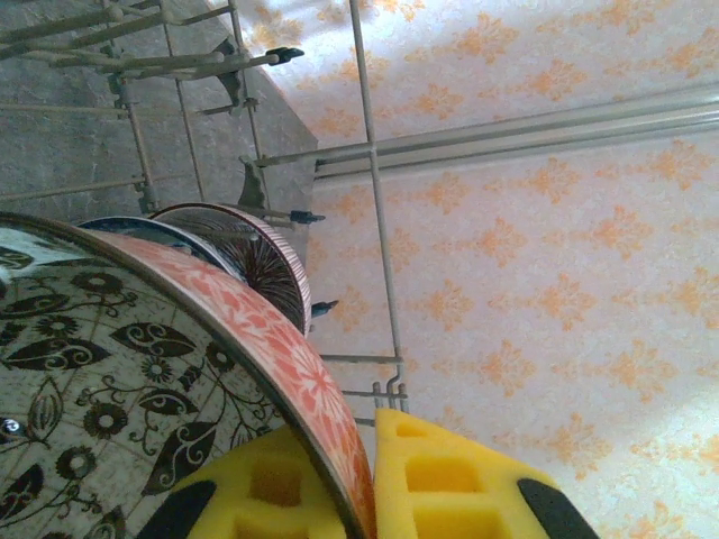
Is pixel (275,271) more distant from the camera than 20 inches? no
pixel (171,218) vs the red-flowered bowl @ (136,370), which is further away pixel (171,218)
Determine whether pixel (401,137) or pixel (646,157) is closer to the camera. pixel (646,157)
